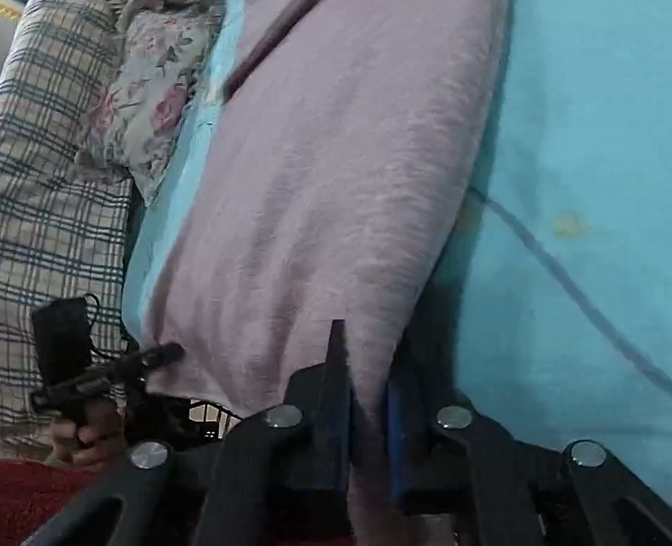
what depth is the surface at (117, 217) at
Answer in cm.
~76.9 centimeters
How far back from the surface at (453, 475) is the checked cushion near (14, 214) along the optical axis? Answer in cm.
~54.6 centimeters
I'm trying to tell which is farther from the camera, the surface at (332, 460) or the surface at (18, 114).
the surface at (18, 114)
Estimate how far from the lens the surface at (476, 338) is. Answer in cm.
~11.2 centimeters
Which object has the greater depth, the surface at (555, 262) or the flowered pillow near (156, 86)?
the flowered pillow near (156, 86)
what is distance between the flowered pillow near (156, 86) and the checked cushion near (14, 214)
Answer in cm.
~36.8 centimeters
